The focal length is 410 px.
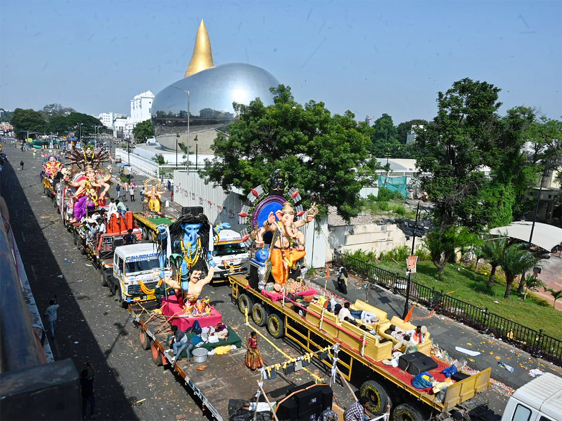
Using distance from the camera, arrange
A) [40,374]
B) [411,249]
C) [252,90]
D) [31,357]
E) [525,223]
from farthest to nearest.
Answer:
[252,90] → [525,223] → [411,249] → [31,357] → [40,374]

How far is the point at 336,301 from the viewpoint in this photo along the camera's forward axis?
42.2ft

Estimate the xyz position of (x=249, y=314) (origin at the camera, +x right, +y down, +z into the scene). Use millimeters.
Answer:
(-1156, 3810, 15016)

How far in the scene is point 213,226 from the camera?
18.0m

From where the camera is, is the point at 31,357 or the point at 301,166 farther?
the point at 301,166

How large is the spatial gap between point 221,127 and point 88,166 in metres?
35.6

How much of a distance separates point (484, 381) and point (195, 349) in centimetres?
671

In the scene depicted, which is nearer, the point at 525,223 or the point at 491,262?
the point at 491,262

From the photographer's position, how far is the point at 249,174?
65.7ft

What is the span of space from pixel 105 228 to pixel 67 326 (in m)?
6.28

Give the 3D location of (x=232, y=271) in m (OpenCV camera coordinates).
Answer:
(-2.10, 2.65, 17.81)

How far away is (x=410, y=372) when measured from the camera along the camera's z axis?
9594 mm

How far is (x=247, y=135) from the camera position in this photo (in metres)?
20.6

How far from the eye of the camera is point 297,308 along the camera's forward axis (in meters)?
12.8

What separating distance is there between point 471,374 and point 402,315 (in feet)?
21.2

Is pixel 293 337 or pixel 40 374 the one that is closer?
pixel 40 374

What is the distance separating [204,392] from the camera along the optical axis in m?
8.57

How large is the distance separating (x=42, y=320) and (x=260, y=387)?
31.5 feet

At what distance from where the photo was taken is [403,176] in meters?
46.0

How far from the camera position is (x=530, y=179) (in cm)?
3152

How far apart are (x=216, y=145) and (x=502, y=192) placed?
21.7 metres

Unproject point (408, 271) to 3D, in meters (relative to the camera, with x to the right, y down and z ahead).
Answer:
(4.46, 2.13, 14.34)

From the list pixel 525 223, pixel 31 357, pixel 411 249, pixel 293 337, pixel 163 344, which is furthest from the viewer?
pixel 525 223
